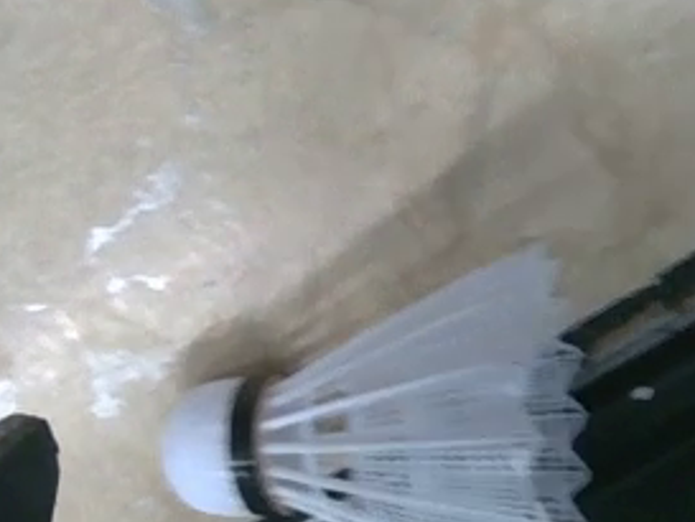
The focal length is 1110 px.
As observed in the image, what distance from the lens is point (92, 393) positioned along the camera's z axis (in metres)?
0.222

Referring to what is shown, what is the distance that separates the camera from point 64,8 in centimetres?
19.0

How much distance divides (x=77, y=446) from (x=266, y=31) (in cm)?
9.4

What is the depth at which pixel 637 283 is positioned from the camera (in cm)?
21.7

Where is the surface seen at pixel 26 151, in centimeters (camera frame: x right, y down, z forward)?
(-5.7, -1.9, 20.0)

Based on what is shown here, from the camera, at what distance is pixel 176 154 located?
201 millimetres

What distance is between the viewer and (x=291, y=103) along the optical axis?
198 millimetres

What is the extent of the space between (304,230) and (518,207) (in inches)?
1.60

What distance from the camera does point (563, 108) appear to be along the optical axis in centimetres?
20.1

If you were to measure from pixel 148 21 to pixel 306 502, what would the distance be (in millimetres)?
88

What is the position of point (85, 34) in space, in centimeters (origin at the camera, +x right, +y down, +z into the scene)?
(-4.4, -3.8, 19.2)

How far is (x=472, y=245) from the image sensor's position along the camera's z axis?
0.212 metres

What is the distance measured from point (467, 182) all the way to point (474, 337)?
33 mm

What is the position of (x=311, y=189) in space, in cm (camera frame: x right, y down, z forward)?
(-0.6, -1.3, 20.6)

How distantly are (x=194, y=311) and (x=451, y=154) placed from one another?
58 millimetres

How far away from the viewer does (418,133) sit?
20.2 centimetres

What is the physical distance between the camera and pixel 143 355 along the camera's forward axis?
219 millimetres
